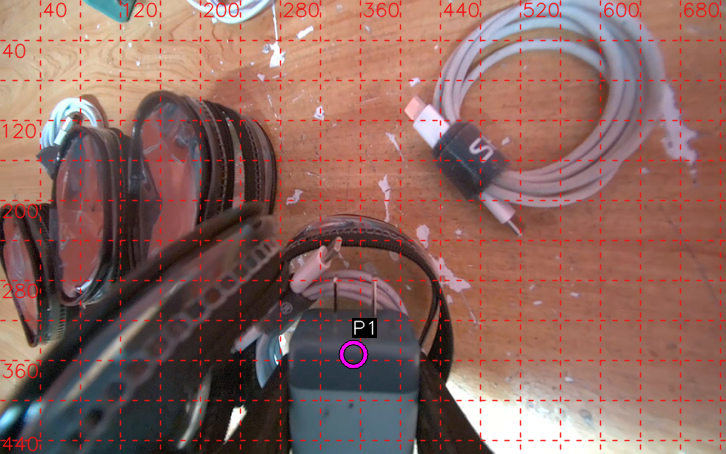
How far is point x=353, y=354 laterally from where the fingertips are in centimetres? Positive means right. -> -0.1
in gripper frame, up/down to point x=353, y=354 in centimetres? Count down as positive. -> -2.5
